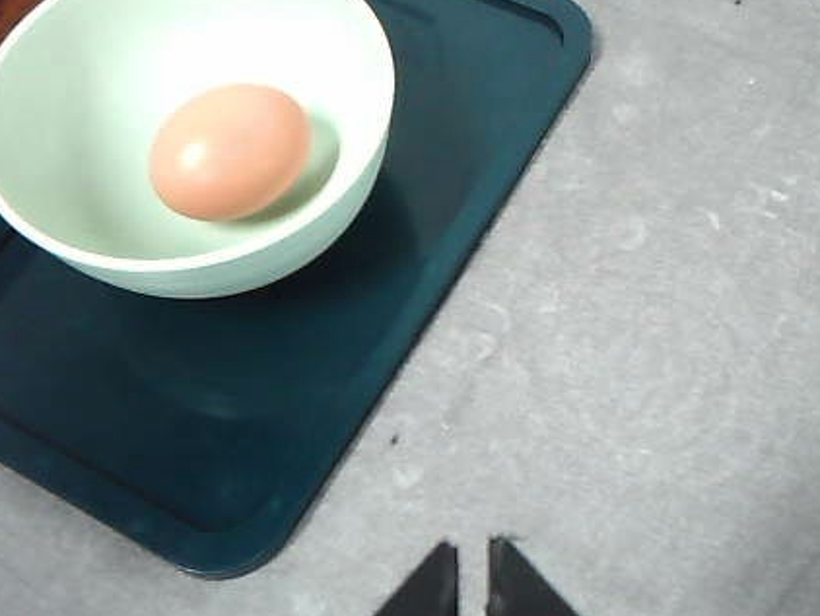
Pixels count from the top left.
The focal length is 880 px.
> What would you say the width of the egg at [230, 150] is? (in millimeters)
53 mm
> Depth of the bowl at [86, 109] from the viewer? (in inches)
12.3 in
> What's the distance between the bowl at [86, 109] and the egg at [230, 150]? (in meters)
0.064 m
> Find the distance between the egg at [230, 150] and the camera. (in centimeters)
29.0 cm
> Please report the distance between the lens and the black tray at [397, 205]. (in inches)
13.0 in
